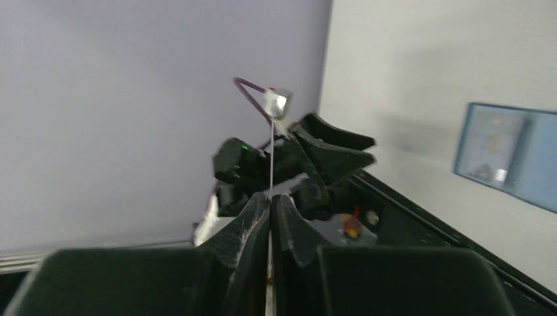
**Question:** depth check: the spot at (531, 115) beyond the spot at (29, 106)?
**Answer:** No

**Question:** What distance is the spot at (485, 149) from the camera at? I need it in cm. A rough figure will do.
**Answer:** 36 centimeters

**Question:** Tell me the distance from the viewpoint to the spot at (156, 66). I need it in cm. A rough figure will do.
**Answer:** 72 centimeters

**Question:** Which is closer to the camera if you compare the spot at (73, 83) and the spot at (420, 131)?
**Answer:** The spot at (420, 131)

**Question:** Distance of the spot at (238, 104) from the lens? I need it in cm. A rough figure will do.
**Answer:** 81 centimeters

